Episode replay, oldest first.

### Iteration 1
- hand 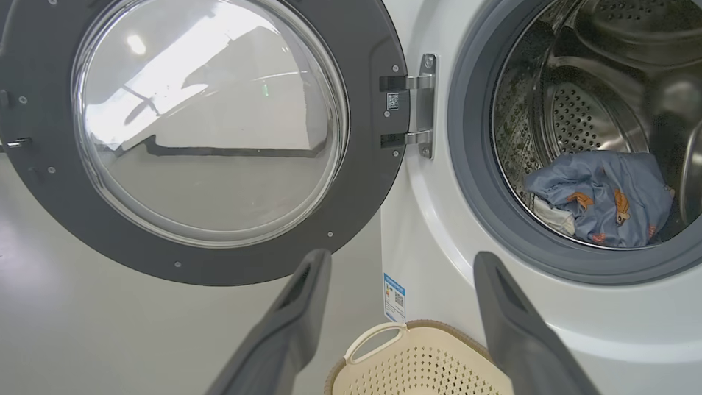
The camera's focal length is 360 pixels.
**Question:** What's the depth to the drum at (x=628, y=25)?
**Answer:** 470 mm

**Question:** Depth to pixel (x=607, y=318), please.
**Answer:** 329 mm

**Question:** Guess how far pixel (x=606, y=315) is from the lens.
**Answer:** 329 mm


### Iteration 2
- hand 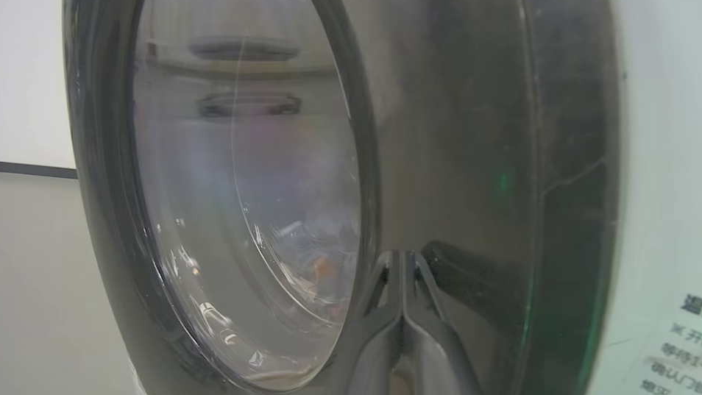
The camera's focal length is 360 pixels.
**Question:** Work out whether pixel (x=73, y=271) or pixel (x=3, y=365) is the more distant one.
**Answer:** pixel (x=73, y=271)

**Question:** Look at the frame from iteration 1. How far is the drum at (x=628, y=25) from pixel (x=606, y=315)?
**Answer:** 418 mm

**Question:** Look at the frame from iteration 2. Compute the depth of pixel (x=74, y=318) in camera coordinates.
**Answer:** 700 mm

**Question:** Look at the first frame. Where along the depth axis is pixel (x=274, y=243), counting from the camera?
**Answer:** 470 mm

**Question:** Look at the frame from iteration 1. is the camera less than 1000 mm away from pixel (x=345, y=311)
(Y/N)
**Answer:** Y

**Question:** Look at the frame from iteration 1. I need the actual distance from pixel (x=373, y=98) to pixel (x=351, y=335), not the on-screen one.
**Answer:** 457 mm

